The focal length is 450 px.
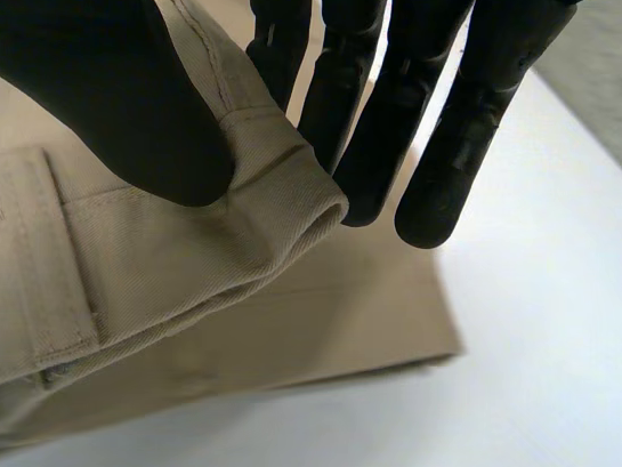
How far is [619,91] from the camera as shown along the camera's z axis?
1.843 ft

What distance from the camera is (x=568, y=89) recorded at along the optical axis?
0.599m

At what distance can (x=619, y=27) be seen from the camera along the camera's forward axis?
545 mm

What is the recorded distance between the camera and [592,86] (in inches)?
22.79

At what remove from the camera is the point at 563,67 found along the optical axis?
59.6cm

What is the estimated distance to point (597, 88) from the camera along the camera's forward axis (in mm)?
576
